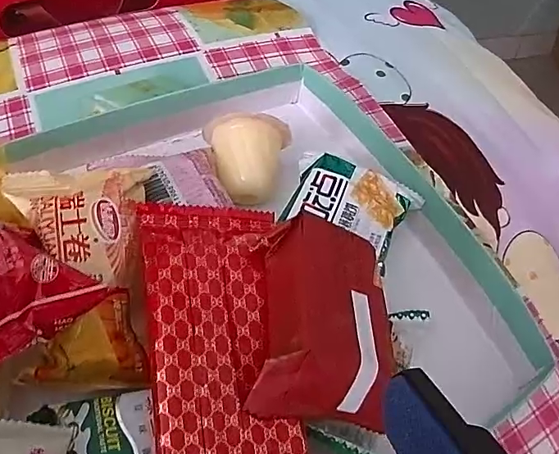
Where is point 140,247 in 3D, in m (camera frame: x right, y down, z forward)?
(-0.055, 0.008, 0.195)

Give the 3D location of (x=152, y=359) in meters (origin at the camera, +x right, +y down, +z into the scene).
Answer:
(-0.043, 0.047, 0.170)

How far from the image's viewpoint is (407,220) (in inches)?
10.88

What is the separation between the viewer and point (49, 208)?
0.608 feet

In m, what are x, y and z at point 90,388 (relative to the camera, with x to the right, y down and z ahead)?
(-0.072, 0.064, 0.181)

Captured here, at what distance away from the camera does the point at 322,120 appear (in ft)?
1.029

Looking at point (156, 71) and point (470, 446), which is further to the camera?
point (156, 71)

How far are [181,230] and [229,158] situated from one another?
6.4 centimetres

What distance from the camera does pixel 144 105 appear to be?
270 millimetres

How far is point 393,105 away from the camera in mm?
335

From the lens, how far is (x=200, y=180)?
0.229 meters

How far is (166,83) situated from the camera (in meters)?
0.318

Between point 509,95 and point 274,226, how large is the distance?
28.5cm

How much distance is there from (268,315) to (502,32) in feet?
4.440

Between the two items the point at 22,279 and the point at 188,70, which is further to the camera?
the point at 188,70

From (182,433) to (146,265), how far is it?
0.065 metres

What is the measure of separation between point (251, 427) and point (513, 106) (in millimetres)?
330

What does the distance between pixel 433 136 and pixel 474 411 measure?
0.178m

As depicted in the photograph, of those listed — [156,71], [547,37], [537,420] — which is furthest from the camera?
[547,37]

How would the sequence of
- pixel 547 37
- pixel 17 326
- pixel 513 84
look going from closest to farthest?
pixel 17 326 → pixel 513 84 → pixel 547 37

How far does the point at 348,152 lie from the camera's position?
30.3 cm

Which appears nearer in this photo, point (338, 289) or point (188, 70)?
point (338, 289)

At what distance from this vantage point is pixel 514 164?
1.063 ft
